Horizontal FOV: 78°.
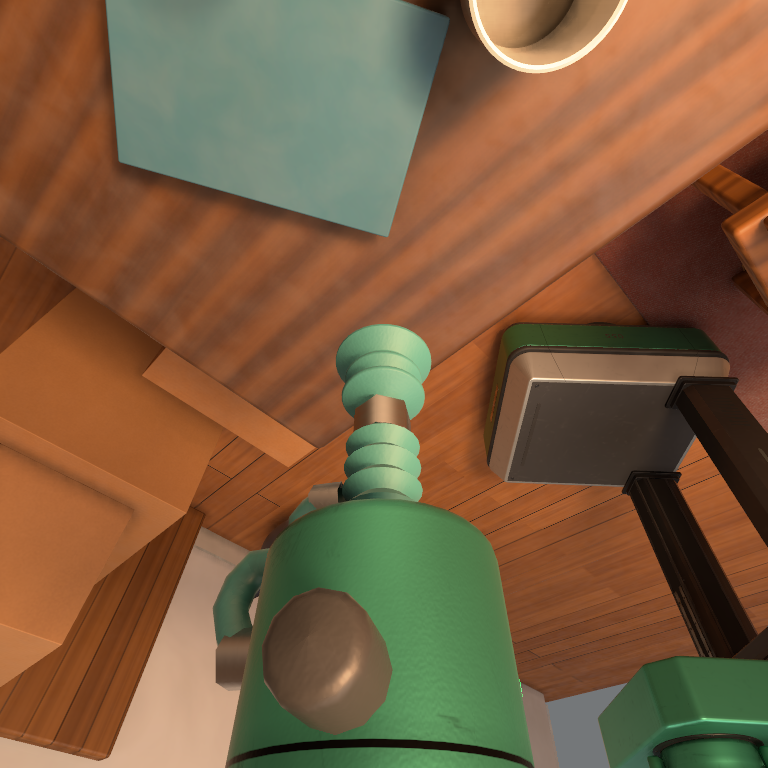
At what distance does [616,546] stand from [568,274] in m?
1.366

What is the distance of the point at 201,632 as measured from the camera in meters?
1.888

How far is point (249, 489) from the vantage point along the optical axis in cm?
193.2

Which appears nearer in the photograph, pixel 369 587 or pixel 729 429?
pixel 369 587

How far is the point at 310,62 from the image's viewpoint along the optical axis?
341mm

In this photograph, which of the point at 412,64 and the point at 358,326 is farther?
the point at 358,326

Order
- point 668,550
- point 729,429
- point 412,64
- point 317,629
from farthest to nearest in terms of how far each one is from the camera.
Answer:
point 668,550, point 729,429, point 412,64, point 317,629

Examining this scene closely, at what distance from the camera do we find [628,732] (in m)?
0.827

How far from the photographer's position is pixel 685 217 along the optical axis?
1.153 m

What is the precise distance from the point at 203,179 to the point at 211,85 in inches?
2.77

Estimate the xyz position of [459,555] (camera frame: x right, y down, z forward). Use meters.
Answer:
(0.011, 0.024, 0.068)

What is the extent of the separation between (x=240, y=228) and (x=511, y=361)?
3.054 ft

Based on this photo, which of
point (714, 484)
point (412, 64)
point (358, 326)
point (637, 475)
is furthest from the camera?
point (714, 484)

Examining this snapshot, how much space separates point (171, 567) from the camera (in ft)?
5.968

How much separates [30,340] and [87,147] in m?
0.848

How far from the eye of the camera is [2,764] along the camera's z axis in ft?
4.323

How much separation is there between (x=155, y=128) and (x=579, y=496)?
187.3 cm

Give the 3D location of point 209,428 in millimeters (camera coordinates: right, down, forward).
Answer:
(-474, 121, 1296)

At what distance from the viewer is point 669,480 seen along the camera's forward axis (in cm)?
137.1

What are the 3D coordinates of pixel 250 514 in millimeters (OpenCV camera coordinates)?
(-571, 558, 2040)

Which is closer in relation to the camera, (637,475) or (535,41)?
(535,41)

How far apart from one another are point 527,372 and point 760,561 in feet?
5.735

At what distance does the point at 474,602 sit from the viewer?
0.211 ft
